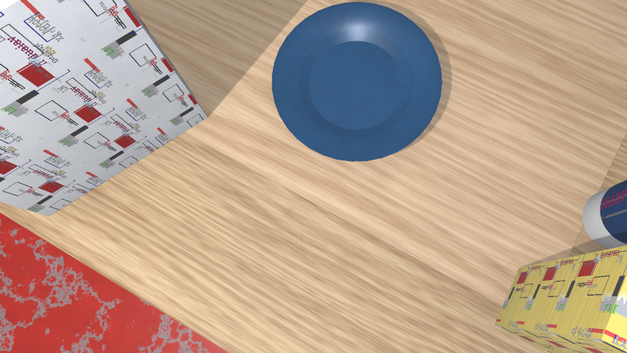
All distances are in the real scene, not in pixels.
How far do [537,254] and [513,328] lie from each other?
10.0 cm

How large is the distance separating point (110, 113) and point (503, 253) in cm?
39.3

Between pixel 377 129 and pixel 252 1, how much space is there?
20.6 cm

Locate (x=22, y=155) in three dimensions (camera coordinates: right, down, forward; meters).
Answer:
(-0.239, -0.017, 0.465)

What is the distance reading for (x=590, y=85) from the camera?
596mm

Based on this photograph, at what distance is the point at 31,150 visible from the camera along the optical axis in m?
0.47

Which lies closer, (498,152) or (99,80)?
(99,80)

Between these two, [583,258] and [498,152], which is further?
[498,152]

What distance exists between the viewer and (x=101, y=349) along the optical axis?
143.7 centimetres

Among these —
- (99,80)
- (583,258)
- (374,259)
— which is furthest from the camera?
(374,259)

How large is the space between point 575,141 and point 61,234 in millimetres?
540

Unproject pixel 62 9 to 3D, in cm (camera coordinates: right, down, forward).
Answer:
(-15.5, -10.3, 35.0)

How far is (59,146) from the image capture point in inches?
19.13

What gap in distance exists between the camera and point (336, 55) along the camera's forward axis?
24.14 inches

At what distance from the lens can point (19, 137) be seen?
44.0 cm

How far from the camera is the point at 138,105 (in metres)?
0.50

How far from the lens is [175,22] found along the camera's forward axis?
63.6cm

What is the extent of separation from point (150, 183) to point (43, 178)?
110 mm

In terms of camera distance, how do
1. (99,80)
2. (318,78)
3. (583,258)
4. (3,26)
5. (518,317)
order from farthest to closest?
(318,78)
(518,317)
(99,80)
(583,258)
(3,26)

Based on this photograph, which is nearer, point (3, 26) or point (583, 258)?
point (3, 26)

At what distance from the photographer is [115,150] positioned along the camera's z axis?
55.3cm

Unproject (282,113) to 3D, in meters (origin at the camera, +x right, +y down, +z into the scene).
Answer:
(-0.032, -0.065, 0.587)

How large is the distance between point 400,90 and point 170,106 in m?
0.24
